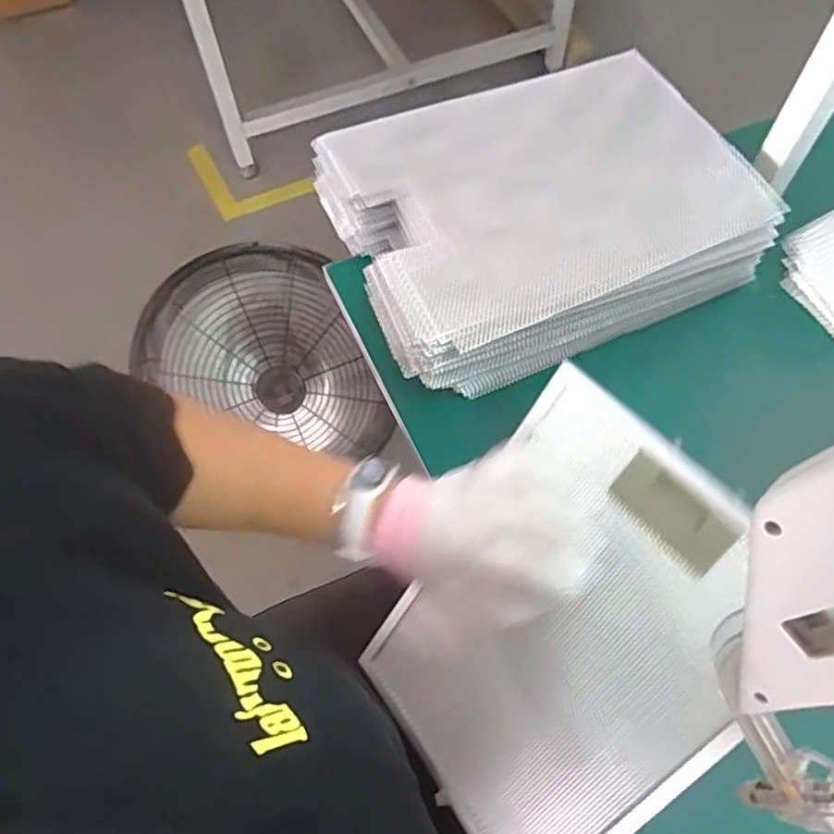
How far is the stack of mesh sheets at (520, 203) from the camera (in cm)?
59.3
